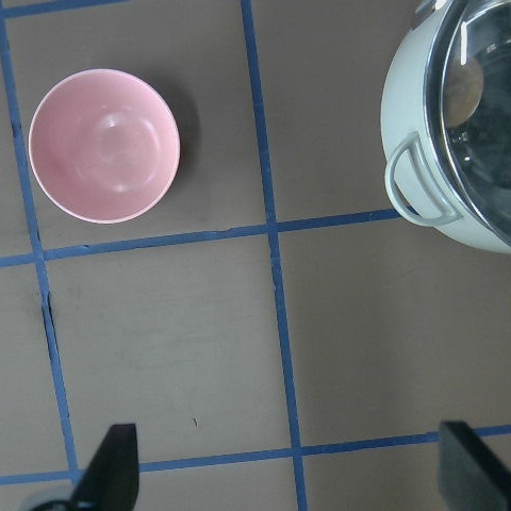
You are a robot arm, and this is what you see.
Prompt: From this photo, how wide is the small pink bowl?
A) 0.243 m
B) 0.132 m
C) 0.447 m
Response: B

